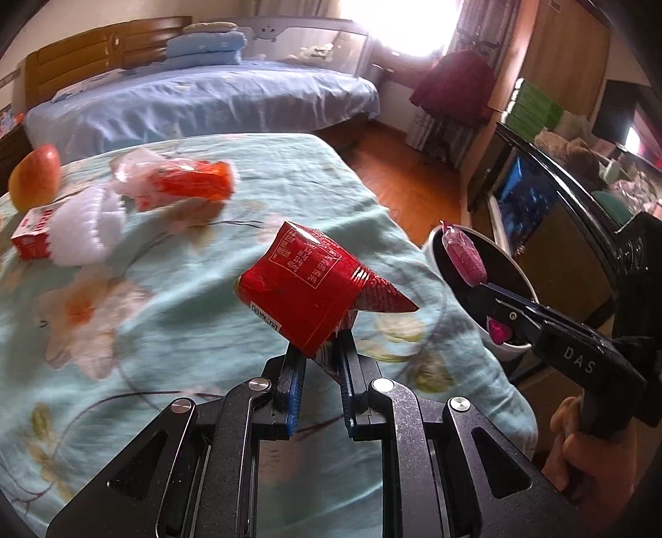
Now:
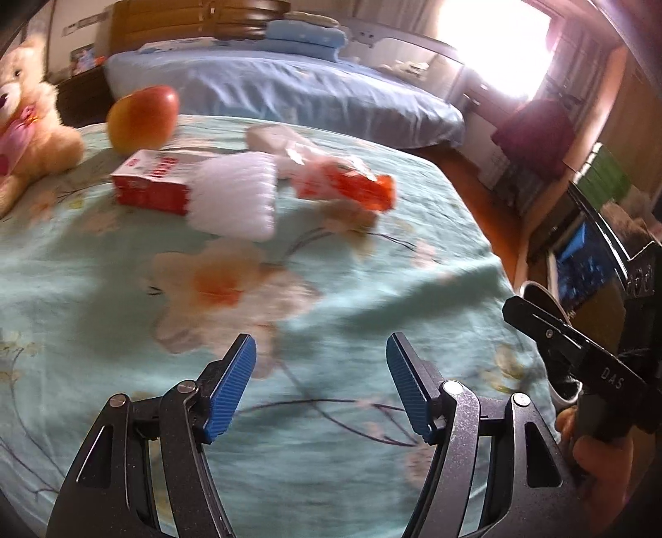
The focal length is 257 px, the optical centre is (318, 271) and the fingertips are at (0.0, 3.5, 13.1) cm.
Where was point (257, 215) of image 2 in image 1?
[88, 240]
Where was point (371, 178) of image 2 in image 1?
[199, 171]
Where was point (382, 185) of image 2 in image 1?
[215, 173]
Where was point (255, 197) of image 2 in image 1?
[84, 226]
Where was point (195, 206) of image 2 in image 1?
[52, 248]
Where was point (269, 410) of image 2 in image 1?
[107, 404]
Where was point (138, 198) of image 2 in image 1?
[31, 251]
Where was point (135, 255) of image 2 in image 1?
[31, 299]
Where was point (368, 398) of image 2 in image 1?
[191, 388]
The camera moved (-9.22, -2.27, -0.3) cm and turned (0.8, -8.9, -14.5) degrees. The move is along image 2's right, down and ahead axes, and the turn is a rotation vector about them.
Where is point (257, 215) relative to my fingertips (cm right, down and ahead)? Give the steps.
Match in image 1: (88, 240)
Lens distortion: too large to triangulate
Estimated depth ≈ 14.8 cm
Right of the camera ≈ -3.7 cm
Down from the camera ≈ -3.4 cm
Offset = (right, down, depth) - fingertips = (-3.7, -3.4, 14.8) - (0.0, 3.5, 13.1) = (-3.7, -6.9, 1.7) cm
Is that point where the fingertips would close? no
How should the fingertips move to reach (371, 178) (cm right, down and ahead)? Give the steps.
Match in image 1: (199, 171)
Lens distortion: too large to triangulate
Estimated depth ≈ 20.3 cm
Right of the camera ≈ 4.5 cm
Down from the camera ≈ -7.9 cm
Offset = (right, down, depth) - fingertips = (4.5, -7.9, 20.3) - (0.0, 3.5, 13.1) = (4.5, -11.4, 7.2) cm
Is that point where the fingertips would close? no
